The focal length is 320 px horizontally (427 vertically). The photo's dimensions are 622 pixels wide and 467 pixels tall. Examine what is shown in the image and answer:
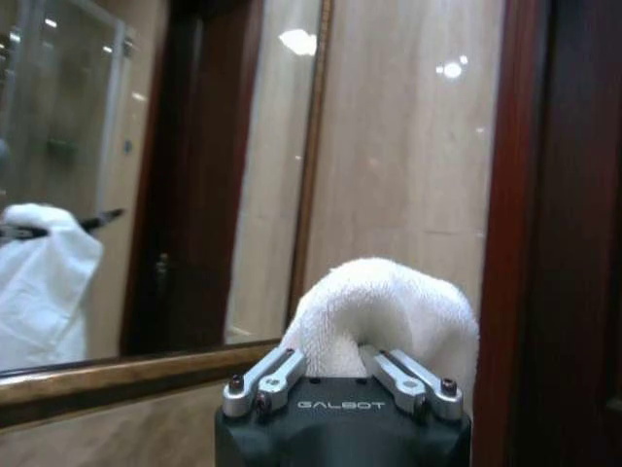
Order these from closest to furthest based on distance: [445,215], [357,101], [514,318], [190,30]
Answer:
[514,318], [445,215], [357,101], [190,30]

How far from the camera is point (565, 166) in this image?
631 millimetres

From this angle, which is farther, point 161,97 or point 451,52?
point 161,97

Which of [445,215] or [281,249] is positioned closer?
[445,215]

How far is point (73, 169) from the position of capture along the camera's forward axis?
696 millimetres

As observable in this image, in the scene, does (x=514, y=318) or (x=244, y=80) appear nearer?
(x=514, y=318)

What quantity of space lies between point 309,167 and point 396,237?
0.24 meters

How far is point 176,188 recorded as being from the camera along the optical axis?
1.52 m

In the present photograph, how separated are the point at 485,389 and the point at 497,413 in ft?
0.11

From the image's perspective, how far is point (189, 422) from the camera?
53.4cm

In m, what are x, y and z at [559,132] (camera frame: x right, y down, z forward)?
(0.494, -0.155, 0.643)

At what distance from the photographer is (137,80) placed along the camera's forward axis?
170.4 centimetres

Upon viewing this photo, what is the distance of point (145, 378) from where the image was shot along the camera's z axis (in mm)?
473

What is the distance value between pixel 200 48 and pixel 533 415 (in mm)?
1641

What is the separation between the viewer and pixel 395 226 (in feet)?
2.46

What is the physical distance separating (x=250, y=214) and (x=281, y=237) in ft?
0.51

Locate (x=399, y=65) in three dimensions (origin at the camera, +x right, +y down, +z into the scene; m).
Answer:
(0.208, -0.314, 0.786)

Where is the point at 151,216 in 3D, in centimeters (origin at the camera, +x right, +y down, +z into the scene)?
(-79.6, -6.6, 152.5)

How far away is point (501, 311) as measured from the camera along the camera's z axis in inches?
22.45

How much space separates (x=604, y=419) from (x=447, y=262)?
1.062 ft

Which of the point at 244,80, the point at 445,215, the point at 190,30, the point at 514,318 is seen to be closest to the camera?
the point at 514,318

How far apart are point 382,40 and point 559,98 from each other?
1.338 ft

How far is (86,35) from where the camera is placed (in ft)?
5.13
